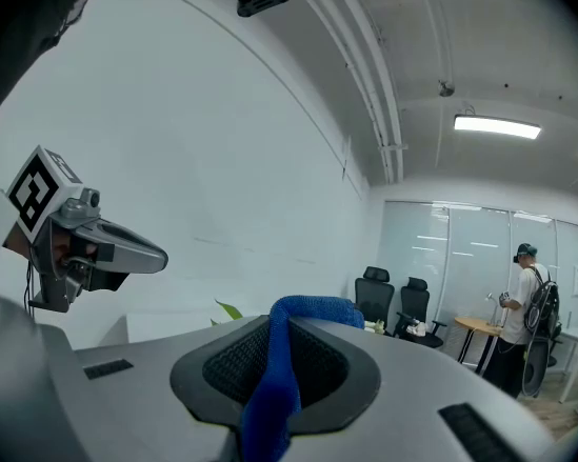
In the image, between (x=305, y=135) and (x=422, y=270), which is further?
(x=422, y=270)

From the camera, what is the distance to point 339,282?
1934 millimetres

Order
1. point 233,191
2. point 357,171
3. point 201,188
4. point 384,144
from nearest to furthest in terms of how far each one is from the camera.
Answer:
point 201,188, point 233,191, point 384,144, point 357,171

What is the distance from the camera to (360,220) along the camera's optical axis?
7.897ft

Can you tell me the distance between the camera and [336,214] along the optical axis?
5.342ft

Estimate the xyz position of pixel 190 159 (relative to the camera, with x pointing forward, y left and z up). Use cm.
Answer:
(53.5, 38.3, 28.2)

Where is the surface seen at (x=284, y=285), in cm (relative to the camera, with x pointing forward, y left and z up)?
(105.9, 2.8, -37.7)

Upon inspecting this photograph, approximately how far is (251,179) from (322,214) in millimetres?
799

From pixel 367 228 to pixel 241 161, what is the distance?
2516 mm

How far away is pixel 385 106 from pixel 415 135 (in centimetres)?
137.3

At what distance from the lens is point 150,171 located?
0.428m

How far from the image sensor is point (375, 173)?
9.053ft

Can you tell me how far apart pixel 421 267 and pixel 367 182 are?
167.5 cm

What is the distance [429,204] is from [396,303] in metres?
1.685

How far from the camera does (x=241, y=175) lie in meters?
0.728

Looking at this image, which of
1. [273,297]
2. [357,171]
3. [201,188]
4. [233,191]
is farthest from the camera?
[357,171]

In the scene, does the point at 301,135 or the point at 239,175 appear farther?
the point at 301,135

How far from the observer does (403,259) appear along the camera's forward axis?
221.2 cm

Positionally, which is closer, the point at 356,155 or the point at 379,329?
the point at 379,329

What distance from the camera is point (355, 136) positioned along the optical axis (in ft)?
6.638

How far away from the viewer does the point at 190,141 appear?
522mm

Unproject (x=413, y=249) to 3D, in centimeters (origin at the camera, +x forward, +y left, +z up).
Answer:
(215.7, -196.6, -28.6)

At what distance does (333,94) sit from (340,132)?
434mm
